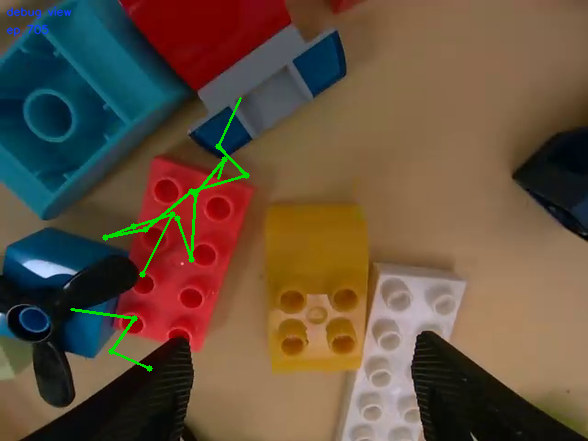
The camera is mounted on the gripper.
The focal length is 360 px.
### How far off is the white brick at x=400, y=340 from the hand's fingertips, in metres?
0.050 metres

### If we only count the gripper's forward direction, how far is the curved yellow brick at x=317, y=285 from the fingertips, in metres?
0.023 metres

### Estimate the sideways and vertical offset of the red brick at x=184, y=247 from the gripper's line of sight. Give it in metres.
left: 0.039 metres, up: 0.014 metres

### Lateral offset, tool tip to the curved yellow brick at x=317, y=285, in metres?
right: 0.004 metres

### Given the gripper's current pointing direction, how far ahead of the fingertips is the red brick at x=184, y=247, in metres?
0.032 metres

